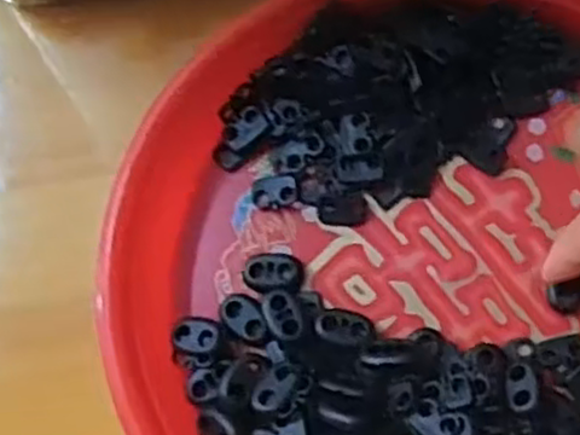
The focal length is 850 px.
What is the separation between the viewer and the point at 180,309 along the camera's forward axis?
330mm

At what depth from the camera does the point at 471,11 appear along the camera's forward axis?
318 millimetres

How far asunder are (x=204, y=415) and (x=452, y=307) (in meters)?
0.097

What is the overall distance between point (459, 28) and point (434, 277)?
9.5cm

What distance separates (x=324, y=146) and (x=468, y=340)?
9.2 centimetres

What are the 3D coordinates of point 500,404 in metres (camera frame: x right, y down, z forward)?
(0.073, 0.065, 0.285)

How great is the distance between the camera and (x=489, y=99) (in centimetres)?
32.4

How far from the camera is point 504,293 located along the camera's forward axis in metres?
0.308

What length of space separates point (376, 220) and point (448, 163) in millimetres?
36

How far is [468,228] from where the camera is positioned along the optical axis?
31.8cm

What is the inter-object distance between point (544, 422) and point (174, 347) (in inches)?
5.39

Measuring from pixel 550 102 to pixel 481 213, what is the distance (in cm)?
5.3

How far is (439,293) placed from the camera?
0.313m

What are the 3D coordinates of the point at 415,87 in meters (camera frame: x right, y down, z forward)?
(0.048, -0.049, 0.322)

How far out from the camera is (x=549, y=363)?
0.966 ft

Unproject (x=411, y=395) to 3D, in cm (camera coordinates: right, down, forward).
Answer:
(4.2, 6.2, 29.0)

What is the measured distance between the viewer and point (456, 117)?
1.066 ft

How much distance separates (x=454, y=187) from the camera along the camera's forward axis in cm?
32.2
